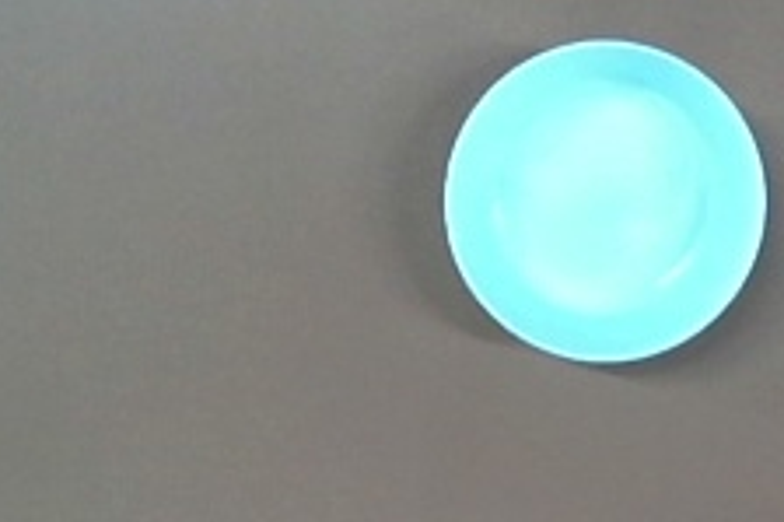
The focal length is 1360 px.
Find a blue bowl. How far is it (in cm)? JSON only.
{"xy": [607, 176], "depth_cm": 54.3}
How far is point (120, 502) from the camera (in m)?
0.56
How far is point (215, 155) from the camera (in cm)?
54.4
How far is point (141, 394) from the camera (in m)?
0.56
